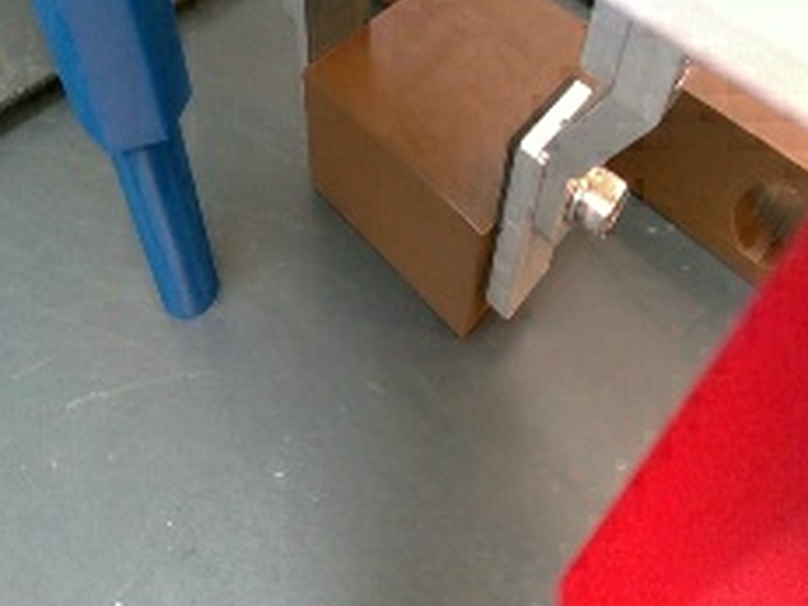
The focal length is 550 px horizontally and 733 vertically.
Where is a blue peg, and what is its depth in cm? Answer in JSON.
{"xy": [120, 61], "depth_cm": 9.4}
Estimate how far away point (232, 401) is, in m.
0.13
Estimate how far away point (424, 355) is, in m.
0.14
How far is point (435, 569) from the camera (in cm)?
11.3
